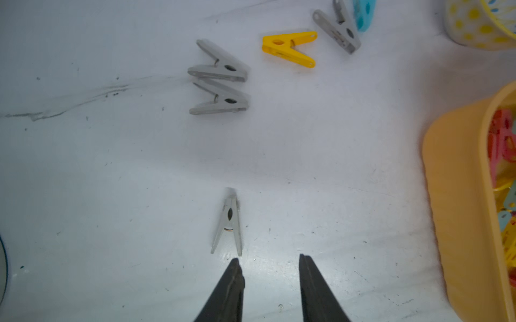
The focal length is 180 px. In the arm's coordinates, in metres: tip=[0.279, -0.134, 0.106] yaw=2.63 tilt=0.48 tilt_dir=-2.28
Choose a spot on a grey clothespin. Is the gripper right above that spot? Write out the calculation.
Grey clothespin: at (230, 220)
Going straight down, the gripper lands at: (256, 213)
Gap right in the picture ≈ -0.025 m
Gap up in the picture ≈ -0.006 m
Picture right, in the arm's axes = (cos(yaw), sin(yaw)) = (cos(2.63), sin(2.63)) = (-0.872, 0.490)
Picture up, in the arm's axes = (-sin(yaw), cos(yaw)) = (-0.490, -0.872)
Move = gap right × picture right + gap up × picture up = -0.025 × (-0.872, 0.490) + (-0.006) × (-0.490, -0.872) = (0.025, -0.007) m
New position = tip + move = (0.279, -0.134) + (0.025, -0.007) = (0.304, -0.141) m
Length of the move = √(0.025² + (-0.007)²) = 0.026 m
Lined up (within 0.02 m)? 0.026 ≥ 0.02, so no
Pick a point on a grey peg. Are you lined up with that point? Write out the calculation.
Grey peg: at (337, 28)
Going straight down, the gripper lands at: (256, 213)
Gap right in the picture ≈ 0.082 m
Gap up in the picture ≈ 0.177 m
Picture right, in the arm's axes = (cos(yaw), sin(yaw)) = (cos(2.63), sin(2.63)) = (-0.872, 0.490)
Picture up, in the arm's axes = (-sin(yaw), cos(yaw)) = (-0.490, -0.872)
Move = gap right × picture right + gap up × picture up = 0.082 × (-0.872, 0.490) + 0.177 × (-0.490, -0.872) = (-0.158, -0.114) m
New position = tip + move = (0.279, -0.134) + (-0.158, -0.114) = (0.121, -0.248) m
Length of the move = √((-0.158)² + (-0.114)²) = 0.195 m
Lined up (within 0.02 m)? 0.195 ≥ 0.02, so no
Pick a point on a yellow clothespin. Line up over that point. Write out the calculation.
Yellow clothespin: at (290, 48)
Going straight down, the gripper lands at: (256, 213)
Gap right in the picture ≈ 0.034 m
Gap up in the picture ≈ 0.154 m
Picture right, in the arm's axes = (cos(yaw), sin(yaw)) = (cos(2.63), sin(2.63)) = (-0.872, 0.490)
Picture up, in the arm's axes = (-sin(yaw), cos(yaw)) = (-0.490, -0.872)
Move = gap right × picture right + gap up × picture up = 0.034 × (-0.872, 0.490) + 0.154 × (-0.490, -0.872) = (-0.105, -0.118) m
New position = tip + move = (0.279, -0.134) + (-0.105, -0.118) = (0.174, -0.252) m
Length of the move = √((-0.105)² + (-0.118)²) = 0.158 m
Lined up already (within 0.02 m)? 0.158 ≥ 0.02, so no
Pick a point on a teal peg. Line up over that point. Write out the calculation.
Teal peg: at (363, 14)
Going straight down, the gripper lands at: (256, 213)
Gap right in the picture ≈ 0.109 m
Gap up in the picture ≈ 0.191 m
Picture right, in the arm's axes = (cos(yaw), sin(yaw)) = (cos(2.63), sin(2.63)) = (-0.872, 0.490)
Picture up, in the arm's axes = (-sin(yaw), cos(yaw)) = (-0.490, -0.872)
Move = gap right × picture right + gap up × picture up = 0.109 × (-0.872, 0.490) + 0.191 × (-0.490, -0.872) = (-0.189, -0.113) m
New position = tip + move = (0.279, -0.134) + (-0.189, -0.113) = (0.090, -0.247) m
Length of the move = √((-0.189)² + (-0.113)²) = 0.220 m
Lined up already (within 0.02 m)? 0.220 ≥ 0.02, so no
